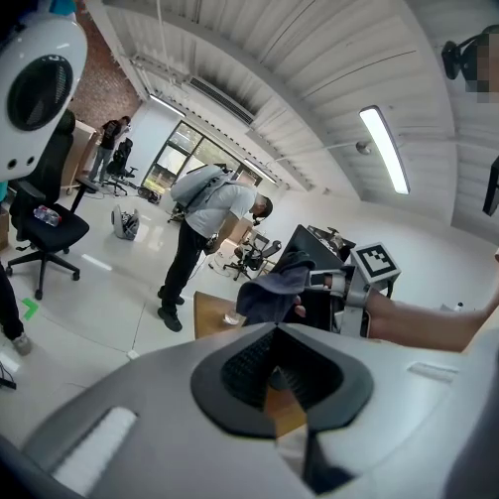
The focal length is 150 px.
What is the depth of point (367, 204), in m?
2.62
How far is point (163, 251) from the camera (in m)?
2.00
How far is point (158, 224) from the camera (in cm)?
265.1
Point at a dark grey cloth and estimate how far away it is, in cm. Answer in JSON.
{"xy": [266, 297], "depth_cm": 21.6}
